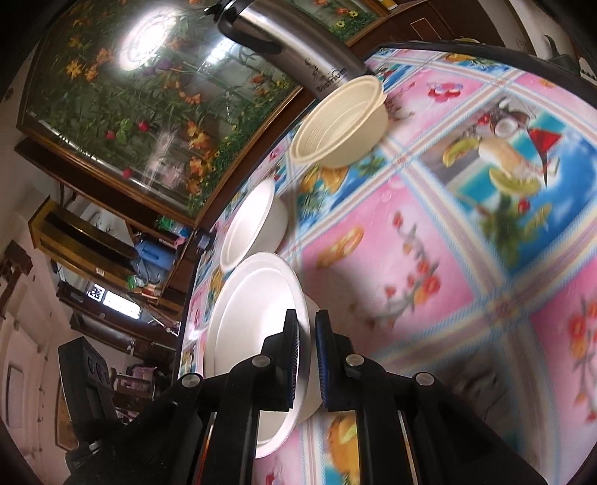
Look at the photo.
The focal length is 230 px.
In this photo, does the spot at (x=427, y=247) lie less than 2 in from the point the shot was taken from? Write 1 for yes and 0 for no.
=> 0
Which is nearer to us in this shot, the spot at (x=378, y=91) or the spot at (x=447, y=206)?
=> the spot at (x=447, y=206)
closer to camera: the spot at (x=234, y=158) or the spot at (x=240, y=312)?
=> the spot at (x=240, y=312)
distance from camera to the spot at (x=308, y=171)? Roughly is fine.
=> around 12 in
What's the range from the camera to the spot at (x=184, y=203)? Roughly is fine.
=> around 56 in
